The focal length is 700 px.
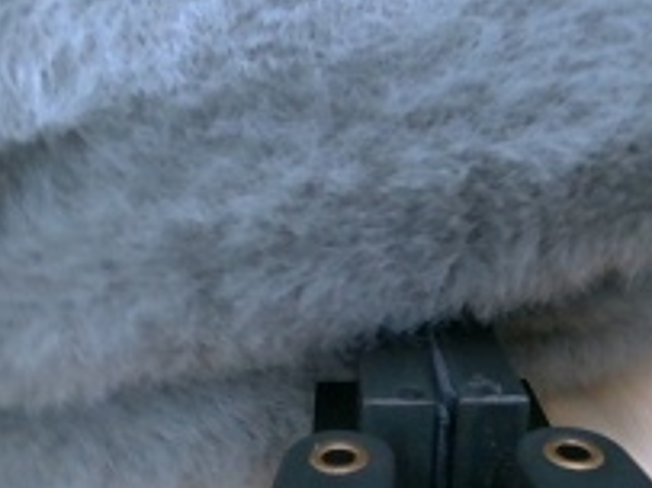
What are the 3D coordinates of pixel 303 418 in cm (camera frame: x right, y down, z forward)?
(-0.3, 2.4, 9.5)

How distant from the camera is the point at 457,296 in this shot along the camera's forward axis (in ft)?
0.27

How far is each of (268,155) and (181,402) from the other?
0.140 feet

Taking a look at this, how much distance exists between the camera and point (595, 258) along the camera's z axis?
0.269ft

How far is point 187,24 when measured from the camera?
0.216 ft

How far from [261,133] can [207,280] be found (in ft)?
0.09

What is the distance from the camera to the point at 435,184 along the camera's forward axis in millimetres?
72

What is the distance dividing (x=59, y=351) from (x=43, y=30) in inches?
1.35

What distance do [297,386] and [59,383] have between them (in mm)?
31

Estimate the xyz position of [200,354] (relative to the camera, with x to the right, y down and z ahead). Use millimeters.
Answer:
(-14, 13, 80)

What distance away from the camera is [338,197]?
0.238 ft

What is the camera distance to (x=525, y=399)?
7.4 centimetres

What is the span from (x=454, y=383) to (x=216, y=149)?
0.04 m

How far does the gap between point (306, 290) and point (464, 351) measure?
0.02m

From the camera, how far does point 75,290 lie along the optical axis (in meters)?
0.09

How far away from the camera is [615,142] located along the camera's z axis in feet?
0.23

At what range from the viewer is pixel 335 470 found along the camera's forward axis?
6.5cm

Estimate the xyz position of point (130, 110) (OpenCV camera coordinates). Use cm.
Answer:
(-2.1, -1.4, 7.6)
